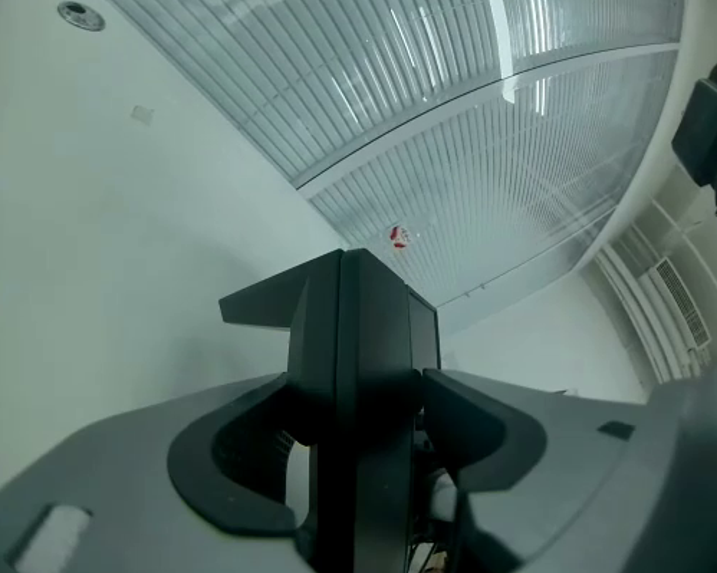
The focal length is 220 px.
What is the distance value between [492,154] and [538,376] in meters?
2.432

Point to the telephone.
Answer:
(354, 362)

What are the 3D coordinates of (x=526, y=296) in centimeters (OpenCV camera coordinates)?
(181.7, 13.7, 201.9)

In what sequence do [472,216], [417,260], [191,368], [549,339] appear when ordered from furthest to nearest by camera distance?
1. [549,339]
2. [417,260]
3. [472,216]
4. [191,368]

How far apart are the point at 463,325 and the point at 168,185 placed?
7.549 ft

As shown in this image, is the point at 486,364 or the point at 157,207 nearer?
the point at 157,207

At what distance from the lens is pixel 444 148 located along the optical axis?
1.467 feet

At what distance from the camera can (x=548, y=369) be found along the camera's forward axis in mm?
1821

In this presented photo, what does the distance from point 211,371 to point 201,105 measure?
340mm

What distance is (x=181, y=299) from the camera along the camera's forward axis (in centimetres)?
12.6

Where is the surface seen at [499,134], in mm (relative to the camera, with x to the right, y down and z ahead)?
(376, -395, 434)

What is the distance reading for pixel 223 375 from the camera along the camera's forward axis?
133 mm

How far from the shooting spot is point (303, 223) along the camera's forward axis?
37.4 centimetres

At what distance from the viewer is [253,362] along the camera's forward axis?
16.2cm

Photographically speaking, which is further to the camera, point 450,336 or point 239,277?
point 450,336

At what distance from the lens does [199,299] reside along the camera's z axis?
139mm

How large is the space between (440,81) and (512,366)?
2523 millimetres

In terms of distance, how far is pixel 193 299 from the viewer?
135mm
